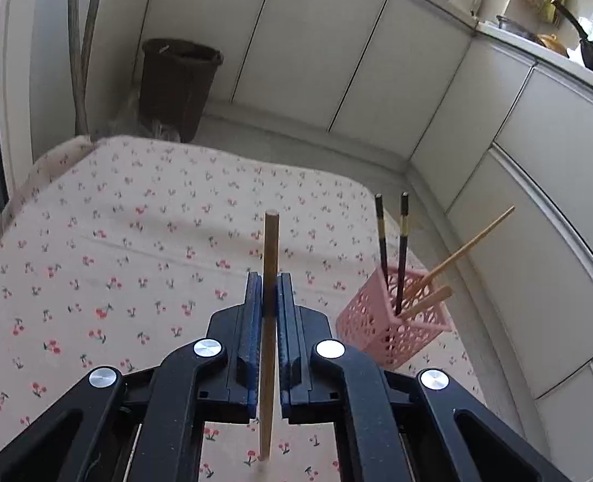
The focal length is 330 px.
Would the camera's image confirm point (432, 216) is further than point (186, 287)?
Yes

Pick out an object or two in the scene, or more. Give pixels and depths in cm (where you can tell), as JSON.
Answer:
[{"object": "brown waste bin", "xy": [179, 86], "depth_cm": 83.6}, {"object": "cherry-print tablecloth", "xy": [97, 281], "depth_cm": 30.3}, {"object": "wooden chopstick", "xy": [269, 335]}, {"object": "pink perforated basket", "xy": [396, 327], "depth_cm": 28.7}]

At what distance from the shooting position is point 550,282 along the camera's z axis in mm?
679

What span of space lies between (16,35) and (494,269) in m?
1.170

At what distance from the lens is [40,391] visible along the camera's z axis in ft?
0.660

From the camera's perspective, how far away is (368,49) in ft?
3.497

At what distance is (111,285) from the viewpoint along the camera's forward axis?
1.010ft

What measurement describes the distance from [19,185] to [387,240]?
0.570m

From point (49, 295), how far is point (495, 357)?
1.053 m

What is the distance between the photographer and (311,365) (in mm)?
85

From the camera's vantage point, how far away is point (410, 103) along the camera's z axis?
4.043 ft

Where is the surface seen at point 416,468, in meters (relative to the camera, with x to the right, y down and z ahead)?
(0.030, 0.056, 0.064)

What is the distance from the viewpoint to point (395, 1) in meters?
0.936

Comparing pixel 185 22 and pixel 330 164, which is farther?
pixel 330 164

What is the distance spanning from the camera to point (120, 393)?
2.60 inches

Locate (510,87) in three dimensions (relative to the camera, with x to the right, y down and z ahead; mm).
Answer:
(729, -479, 863)

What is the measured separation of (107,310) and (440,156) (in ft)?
4.133

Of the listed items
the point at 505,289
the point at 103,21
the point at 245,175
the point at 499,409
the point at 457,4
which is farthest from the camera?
the point at 457,4
